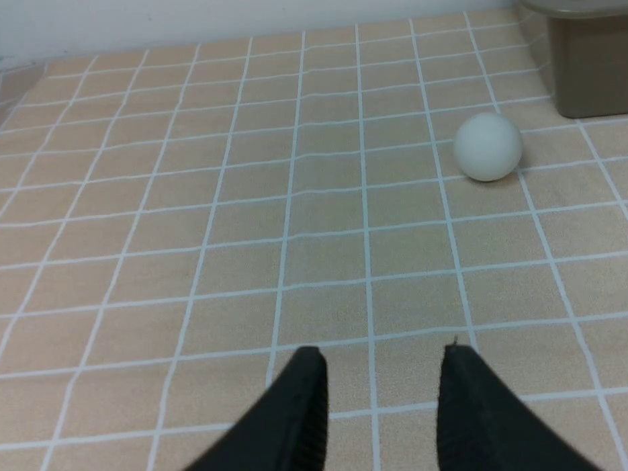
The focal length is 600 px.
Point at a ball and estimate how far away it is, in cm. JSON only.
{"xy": [487, 146], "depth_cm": 34.9}
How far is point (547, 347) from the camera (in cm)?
28.2
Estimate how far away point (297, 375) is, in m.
0.10
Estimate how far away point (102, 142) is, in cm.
44.9
